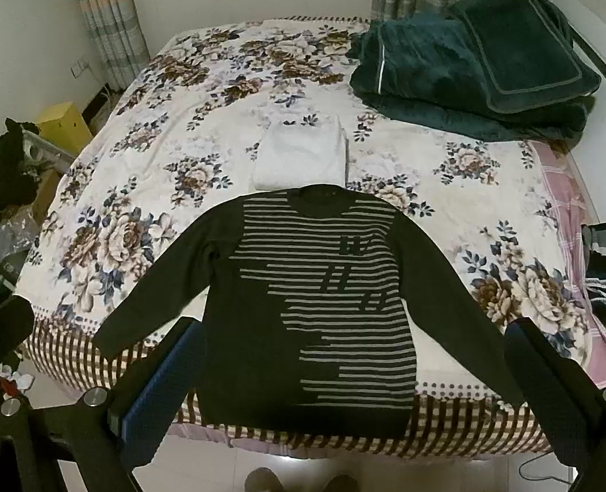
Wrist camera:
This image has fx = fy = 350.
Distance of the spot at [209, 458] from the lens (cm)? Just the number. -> 100.2
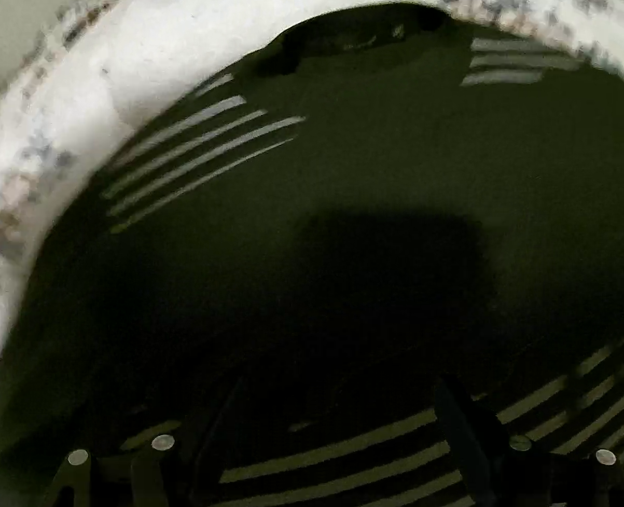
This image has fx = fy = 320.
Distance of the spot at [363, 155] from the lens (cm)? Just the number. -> 15.8
